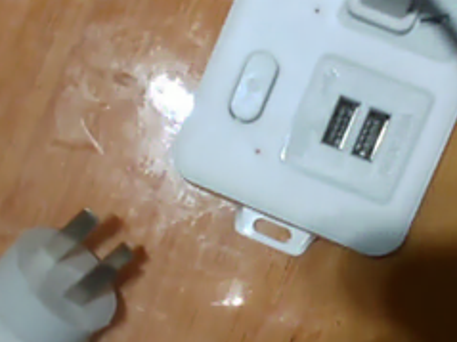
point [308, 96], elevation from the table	3.1 cm
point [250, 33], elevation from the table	3.1 cm
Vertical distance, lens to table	27.2 cm
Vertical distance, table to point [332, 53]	3.1 cm
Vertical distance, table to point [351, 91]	3.1 cm
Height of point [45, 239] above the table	2.2 cm
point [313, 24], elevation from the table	3.1 cm
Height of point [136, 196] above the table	0.0 cm
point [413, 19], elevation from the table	3.6 cm
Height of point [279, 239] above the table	0.0 cm
